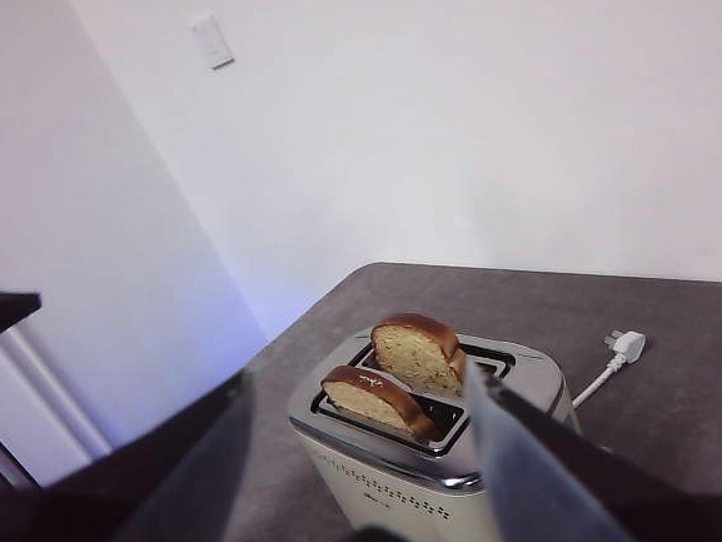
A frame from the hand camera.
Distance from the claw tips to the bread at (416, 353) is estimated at 15 inches.
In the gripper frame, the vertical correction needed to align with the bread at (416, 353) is 7 inches down.
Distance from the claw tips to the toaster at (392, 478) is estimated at 13 inches.
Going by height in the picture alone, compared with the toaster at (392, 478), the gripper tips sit higher.
